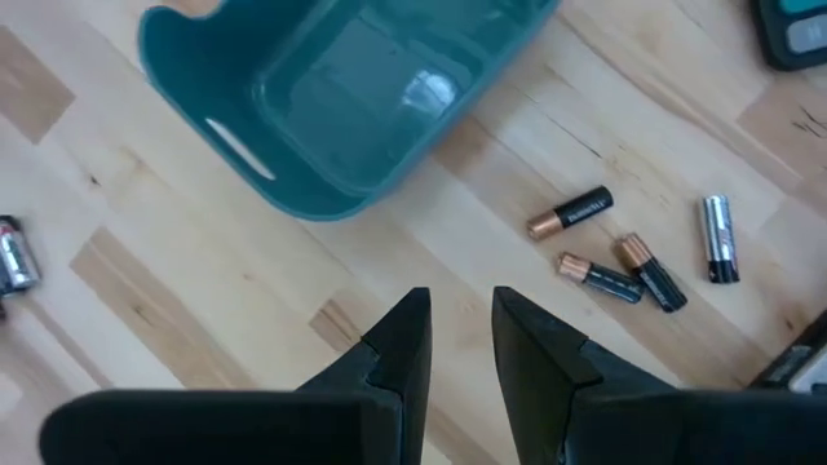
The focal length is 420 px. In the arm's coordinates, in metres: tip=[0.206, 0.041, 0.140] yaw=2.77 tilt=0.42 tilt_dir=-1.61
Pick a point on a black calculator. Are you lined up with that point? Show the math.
Black calculator: pixel (791, 51)
Spot straight below the gripper: (470, 274)
Error right in the picture: about 0.173 m
Error up in the picture: about 0.122 m
Picture right, in the arm's axes = (cos(yaw), sin(yaw)) = (cos(2.77), sin(2.77)) = (-0.932, 0.363)
Picture up, in the arm's axes = (-sin(yaw), cos(yaw)) = (-0.363, -0.932)
Move = error right * picture right + error up * picture up = 0.173 * (-0.932, 0.363) + 0.122 * (-0.363, -0.932) = (-0.206, -0.051) m
Target = tip + move = (0.206, 0.041) + (-0.206, -0.051) = (0.000, -0.010) m
Distance to move = sqrt((-0.206)^2 + (-0.051)^2) = 0.212 m
Lined up (within 0.02 m)? 0.212 >= 0.02, so no
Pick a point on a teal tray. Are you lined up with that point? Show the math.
Teal tray: pixel (323, 85)
Spot straight below the gripper: (470, 274)
Error right in the picture: about -0.091 m
Error up in the picture: about 0.118 m
Picture right, in the arm's axes = (cos(yaw), sin(yaw)) = (cos(2.77), sin(2.77)) = (-0.932, 0.363)
Picture up, in the arm's axes = (-sin(yaw), cos(yaw)) = (-0.363, -0.932)
Move = error right * picture right + error up * picture up = -0.091 * (-0.932, 0.363) + 0.118 * (-0.363, -0.932) = (0.042, -0.143) m
Target = tip + move = (0.206, 0.041) + (0.042, -0.143) = (0.248, -0.102) m
Distance to move = sqrt(0.042^2 + (-0.143)^2) = 0.149 m
Lined up (within 0.02 m)? 0.149 >= 0.02, so no
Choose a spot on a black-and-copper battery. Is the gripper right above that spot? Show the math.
Black-and-copper battery: pixel (598, 277)
Spot straight below the gripper: (470, 274)
Error right in the picture: about 0.072 m
Error up in the picture: about -0.001 m
Picture right, in the arm's axes = (cos(yaw), sin(yaw)) = (cos(2.77), sin(2.77)) = (-0.932, 0.363)
Picture up, in the arm's axes = (-sin(yaw), cos(yaw)) = (-0.363, -0.932)
Move = error right * picture right + error up * picture up = 0.072 * (-0.932, 0.363) + (-0.001) * (-0.363, -0.932) = (-0.067, 0.027) m
Target = tip + move = (0.206, 0.041) + (-0.067, 0.027) = (0.139, 0.068) m
Distance to move = sqrt((-0.067)^2 + 0.027^2) = 0.072 m
Lined up (within 0.02 m)? 0.072 >= 0.02, so no
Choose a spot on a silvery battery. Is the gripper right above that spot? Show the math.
Silvery battery: pixel (21, 277)
Spot straight below the gripper: (470, 274)
Error right in the picture: about -0.298 m
Error up in the picture: about -0.003 m
Picture right, in the arm's axes = (cos(yaw), sin(yaw)) = (cos(2.77), sin(2.77)) = (-0.932, 0.363)
Picture up, in the arm's axes = (-sin(yaw), cos(yaw)) = (-0.363, -0.932)
Move = error right * picture right + error up * picture up = -0.298 * (-0.932, 0.363) + (-0.003) * (-0.363, -0.932) = (0.279, -0.105) m
Target = tip + move = (0.206, 0.041) + (0.279, -0.105) = (0.485, -0.064) m
Distance to move = sqrt(0.279^2 + (-0.105)^2) = 0.298 m
Lined up (within 0.02 m)? 0.298 >= 0.02, so no
